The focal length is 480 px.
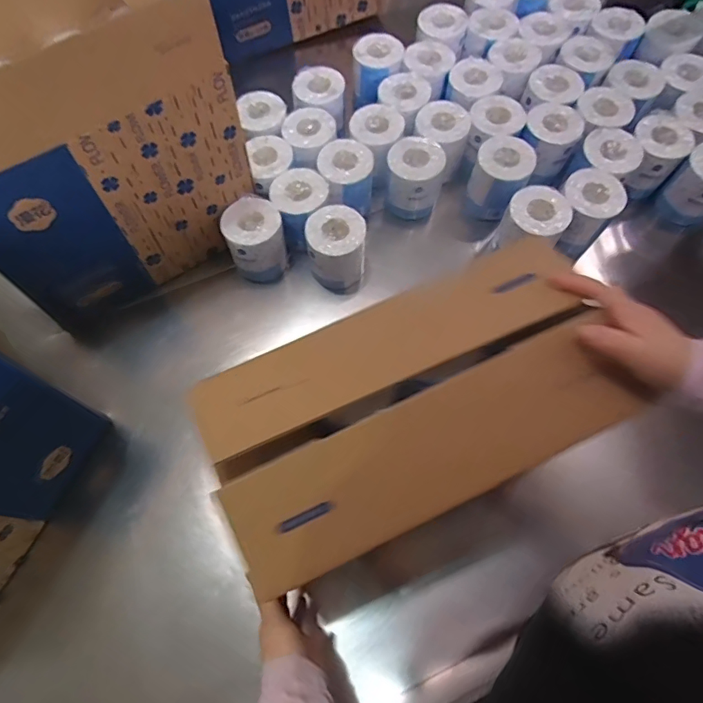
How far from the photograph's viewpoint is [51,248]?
68.2 centimetres

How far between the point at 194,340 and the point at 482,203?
61.5 centimetres

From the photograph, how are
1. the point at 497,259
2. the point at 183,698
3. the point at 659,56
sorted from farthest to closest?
the point at 659,56, the point at 183,698, the point at 497,259

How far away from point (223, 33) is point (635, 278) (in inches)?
41.85

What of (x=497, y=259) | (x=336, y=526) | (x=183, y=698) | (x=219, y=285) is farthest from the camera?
(x=219, y=285)

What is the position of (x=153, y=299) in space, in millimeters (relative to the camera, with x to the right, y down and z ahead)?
(-366, -95, 875)

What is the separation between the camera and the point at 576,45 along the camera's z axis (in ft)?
3.394

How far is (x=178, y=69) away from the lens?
23.41 inches

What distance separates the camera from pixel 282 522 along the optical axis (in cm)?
39.3

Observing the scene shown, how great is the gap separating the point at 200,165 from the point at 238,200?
10.6cm

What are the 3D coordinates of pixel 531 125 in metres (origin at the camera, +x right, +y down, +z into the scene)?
(0.332, -0.418, 0.923)

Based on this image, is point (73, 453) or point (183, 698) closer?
point (183, 698)

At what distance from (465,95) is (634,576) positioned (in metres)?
0.948

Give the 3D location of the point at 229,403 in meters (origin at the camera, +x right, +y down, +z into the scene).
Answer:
(-0.110, 0.047, 0.426)

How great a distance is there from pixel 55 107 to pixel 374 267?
538mm

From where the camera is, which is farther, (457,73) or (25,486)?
(457,73)

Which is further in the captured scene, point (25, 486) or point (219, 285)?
point (219, 285)

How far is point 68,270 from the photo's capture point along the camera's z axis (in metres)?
0.734

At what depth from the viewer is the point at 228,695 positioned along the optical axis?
25.16 inches

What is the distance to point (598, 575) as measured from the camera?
0.280 m

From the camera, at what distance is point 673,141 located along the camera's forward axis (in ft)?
3.080

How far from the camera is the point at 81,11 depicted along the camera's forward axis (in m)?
0.662

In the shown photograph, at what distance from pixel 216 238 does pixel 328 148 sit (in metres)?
0.258
